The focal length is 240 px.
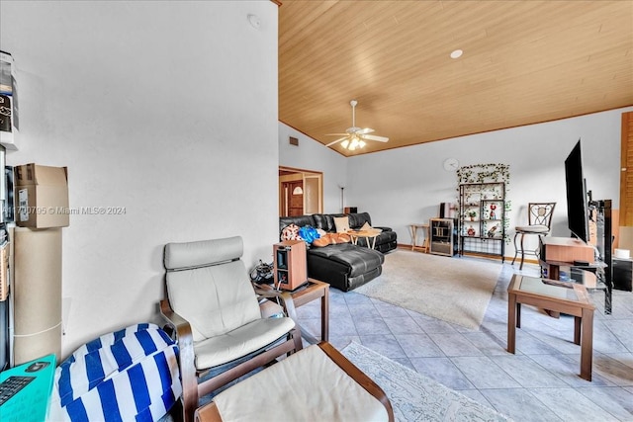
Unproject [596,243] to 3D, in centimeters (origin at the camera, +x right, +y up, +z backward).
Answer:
(307, -36, -259)

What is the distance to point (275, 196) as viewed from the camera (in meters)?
2.55

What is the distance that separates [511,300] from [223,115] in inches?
113

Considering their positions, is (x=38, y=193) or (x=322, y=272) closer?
(x=38, y=193)

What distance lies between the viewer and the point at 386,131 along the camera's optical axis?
546 centimetres

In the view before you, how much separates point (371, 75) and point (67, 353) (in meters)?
4.21

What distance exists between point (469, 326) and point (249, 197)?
8.19ft

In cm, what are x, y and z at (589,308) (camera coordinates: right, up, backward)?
(184, -66, -159)

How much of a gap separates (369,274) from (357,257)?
37cm

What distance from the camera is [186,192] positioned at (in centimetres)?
189

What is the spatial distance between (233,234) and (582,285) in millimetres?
3109

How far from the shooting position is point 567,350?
1916 mm

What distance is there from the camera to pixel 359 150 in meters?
6.80

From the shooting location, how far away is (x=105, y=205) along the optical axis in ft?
5.13

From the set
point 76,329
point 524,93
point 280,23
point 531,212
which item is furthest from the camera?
point 531,212

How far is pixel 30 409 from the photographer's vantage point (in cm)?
88

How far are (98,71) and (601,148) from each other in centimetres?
660

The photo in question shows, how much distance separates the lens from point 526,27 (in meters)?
2.47

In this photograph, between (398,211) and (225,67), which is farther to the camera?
(398,211)

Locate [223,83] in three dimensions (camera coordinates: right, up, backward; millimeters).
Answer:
(-833, 1137, -2107)

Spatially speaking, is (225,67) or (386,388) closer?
(386,388)

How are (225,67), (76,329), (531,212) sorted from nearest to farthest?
1. (76,329)
2. (225,67)
3. (531,212)

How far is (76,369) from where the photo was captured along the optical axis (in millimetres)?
1170
